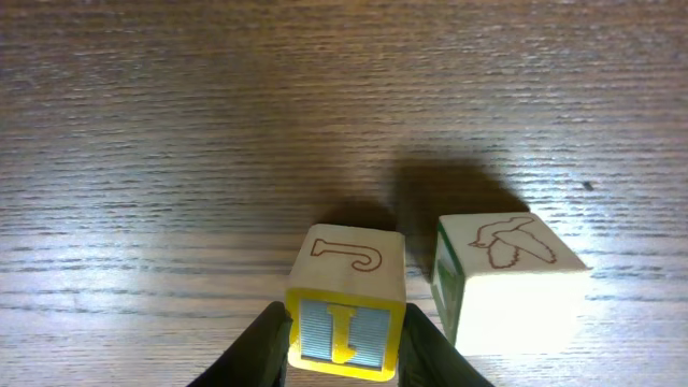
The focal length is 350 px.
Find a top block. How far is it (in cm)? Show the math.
Location: (347, 284)
Endpoints: (288, 292), (405, 309)
Size in pixels = √((405 - 288)² + (309 - 292)²) = 118 px
Actual size ≈ 2.8 cm
Distance from the camera = focal length · actual size / size in pixels = 350 · 2.8 / 118 = 8.3 cm
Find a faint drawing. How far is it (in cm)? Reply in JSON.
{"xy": [510, 243], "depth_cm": 9.4}
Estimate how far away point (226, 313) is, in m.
0.130
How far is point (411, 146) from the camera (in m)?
0.101
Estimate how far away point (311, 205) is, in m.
0.109
